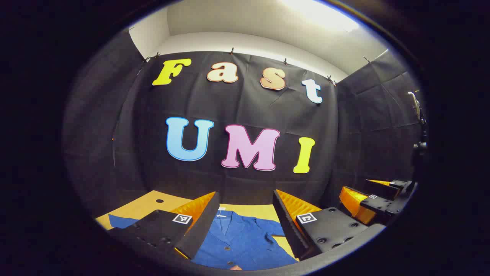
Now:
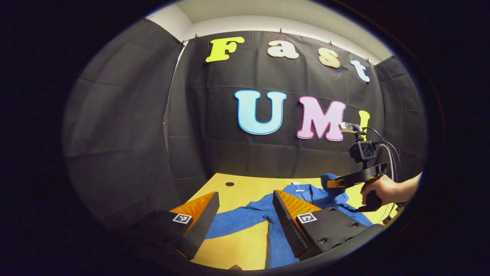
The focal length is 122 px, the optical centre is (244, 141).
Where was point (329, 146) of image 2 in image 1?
[259, 175]
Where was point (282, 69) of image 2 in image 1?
[216, 94]
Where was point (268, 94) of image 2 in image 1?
[196, 122]
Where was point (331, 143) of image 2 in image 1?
[261, 172]
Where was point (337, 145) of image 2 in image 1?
[269, 174]
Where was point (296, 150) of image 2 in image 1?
[221, 178]
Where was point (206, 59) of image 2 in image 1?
[153, 83]
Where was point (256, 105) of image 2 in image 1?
[183, 132]
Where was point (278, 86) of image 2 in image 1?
[207, 114]
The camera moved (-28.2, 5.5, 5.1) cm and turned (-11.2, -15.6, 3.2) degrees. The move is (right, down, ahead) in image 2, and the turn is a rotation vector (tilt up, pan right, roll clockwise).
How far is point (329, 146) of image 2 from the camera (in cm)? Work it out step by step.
In image 1: (259, 175)
Lens distortion: too large to triangulate
Depth by eye ≈ 71.1 cm
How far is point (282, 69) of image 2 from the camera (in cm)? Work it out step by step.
In image 1: (216, 94)
Lens distortion: too large to triangulate
Depth by eye ≈ 68.9 cm
